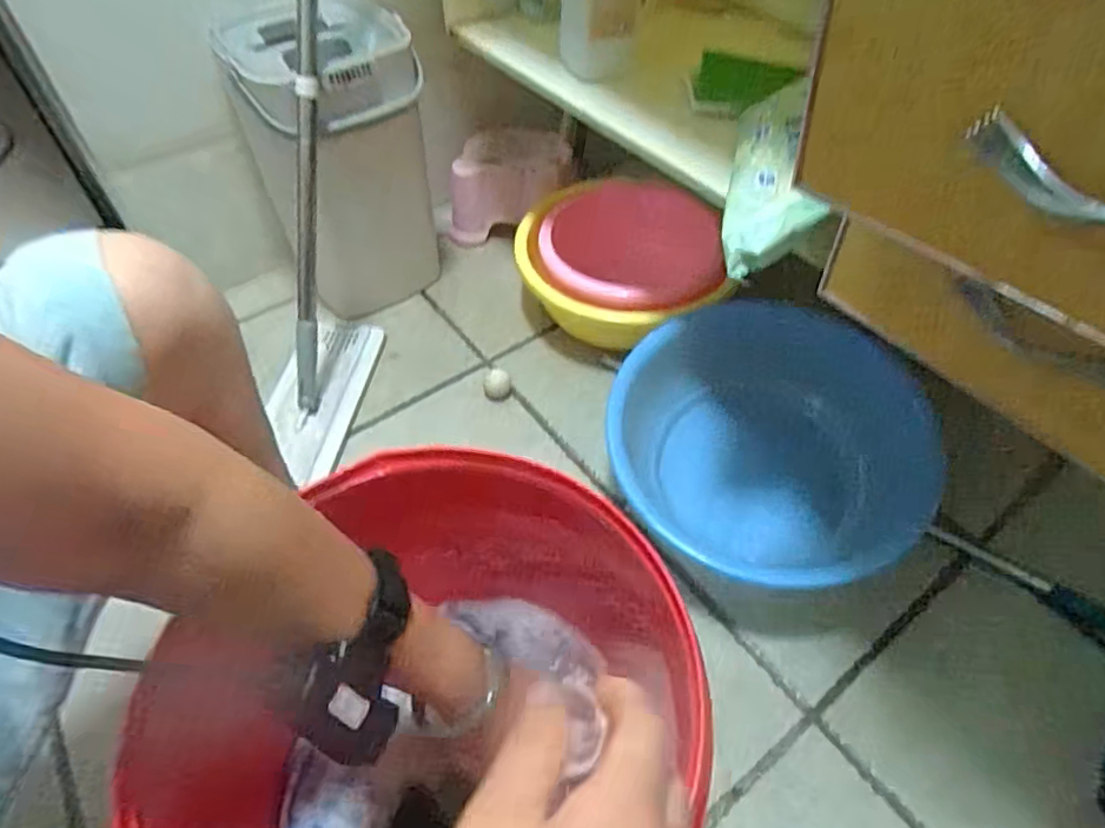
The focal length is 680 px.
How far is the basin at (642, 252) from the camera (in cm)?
104.3
